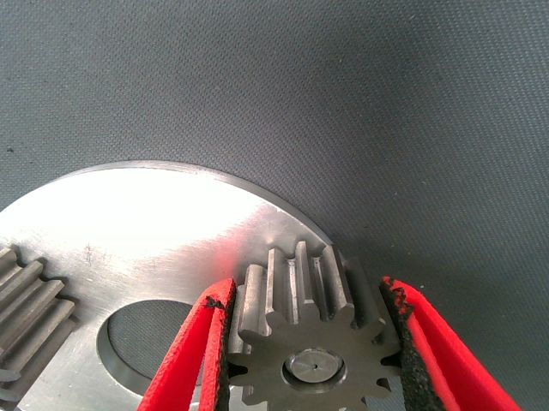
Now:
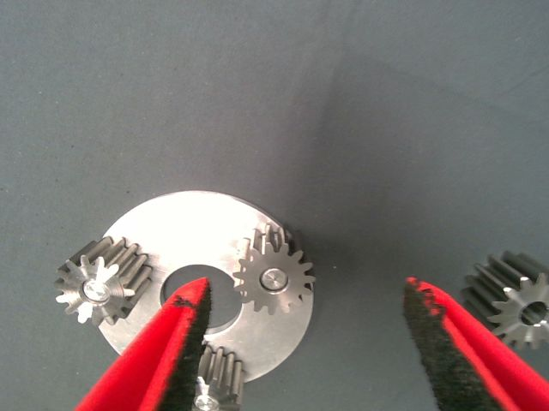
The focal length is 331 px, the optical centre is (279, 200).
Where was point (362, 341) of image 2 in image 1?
hidden
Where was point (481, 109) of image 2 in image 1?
out of view
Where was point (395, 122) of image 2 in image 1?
out of view
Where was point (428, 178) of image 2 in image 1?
out of view
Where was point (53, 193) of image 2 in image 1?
out of view
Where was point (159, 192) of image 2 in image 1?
[76, 161]
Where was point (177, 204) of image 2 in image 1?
[111, 187]
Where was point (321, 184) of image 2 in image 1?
[409, 150]
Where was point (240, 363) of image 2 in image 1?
out of view
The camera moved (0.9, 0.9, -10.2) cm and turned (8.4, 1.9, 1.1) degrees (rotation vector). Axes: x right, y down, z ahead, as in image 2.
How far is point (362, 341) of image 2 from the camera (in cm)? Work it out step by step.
Same point in image 1: hidden, so can't triangulate
Depth by eye ≈ 22.9 cm
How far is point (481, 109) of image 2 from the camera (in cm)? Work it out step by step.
Same point in image 1: out of view, so can't triangulate
Depth by eye ≈ 19.0 cm
